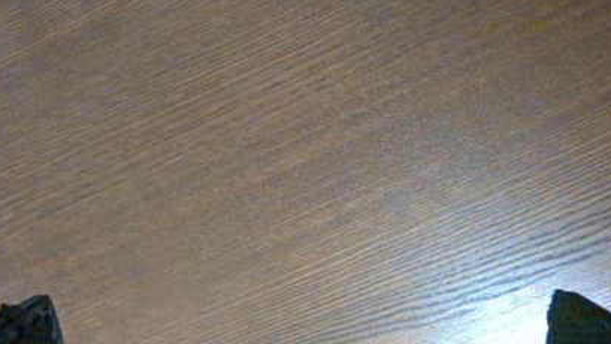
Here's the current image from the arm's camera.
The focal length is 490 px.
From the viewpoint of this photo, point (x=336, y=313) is 13 inches away.
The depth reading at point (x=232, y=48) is 12 inches.
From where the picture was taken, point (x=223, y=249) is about 13 inches away.
